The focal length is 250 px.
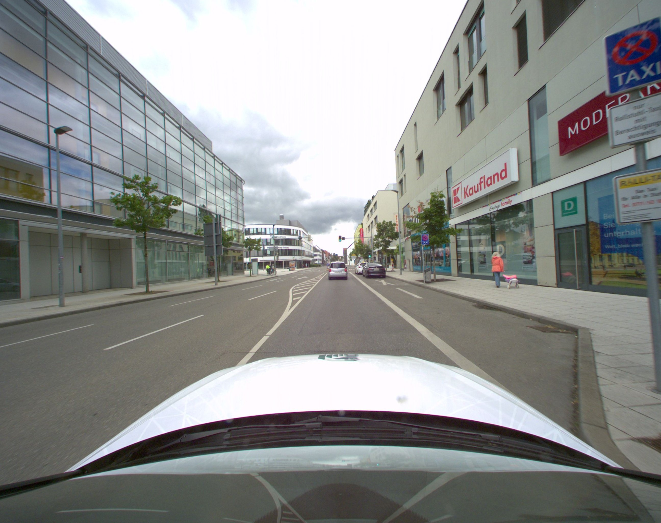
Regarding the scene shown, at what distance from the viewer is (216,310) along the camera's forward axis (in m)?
8.16

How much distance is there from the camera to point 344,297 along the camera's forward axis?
33.1 feet

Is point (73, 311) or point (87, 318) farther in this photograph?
point (73, 311)

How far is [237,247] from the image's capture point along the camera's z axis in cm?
3708

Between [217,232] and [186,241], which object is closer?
[217,232]

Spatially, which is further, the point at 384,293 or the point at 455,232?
the point at 455,232

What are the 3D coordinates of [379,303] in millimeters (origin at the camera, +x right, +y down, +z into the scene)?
(1575, 1498, 8707)

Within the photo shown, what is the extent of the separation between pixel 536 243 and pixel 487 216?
13.2ft

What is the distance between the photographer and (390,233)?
3004cm

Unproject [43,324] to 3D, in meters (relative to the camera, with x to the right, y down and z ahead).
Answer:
(-9.03, 1.98, 7.66)

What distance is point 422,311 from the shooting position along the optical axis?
7.12 meters

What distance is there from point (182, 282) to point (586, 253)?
2858 cm

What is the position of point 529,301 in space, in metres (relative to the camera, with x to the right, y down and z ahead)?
(5.91, 1.24, 7.51)

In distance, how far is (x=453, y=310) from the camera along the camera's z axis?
730 cm

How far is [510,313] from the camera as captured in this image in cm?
671

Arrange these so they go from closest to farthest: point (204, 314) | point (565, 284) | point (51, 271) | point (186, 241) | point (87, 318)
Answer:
point (204, 314)
point (87, 318)
point (565, 284)
point (51, 271)
point (186, 241)

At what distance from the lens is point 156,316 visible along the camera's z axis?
26.0 feet

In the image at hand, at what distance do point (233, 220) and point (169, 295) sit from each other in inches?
1012

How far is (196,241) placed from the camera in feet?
88.6

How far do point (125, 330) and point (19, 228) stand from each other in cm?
1334

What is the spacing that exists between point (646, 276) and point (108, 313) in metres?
17.2

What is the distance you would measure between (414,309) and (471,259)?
1053cm

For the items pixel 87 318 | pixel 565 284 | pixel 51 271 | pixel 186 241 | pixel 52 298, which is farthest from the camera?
pixel 186 241
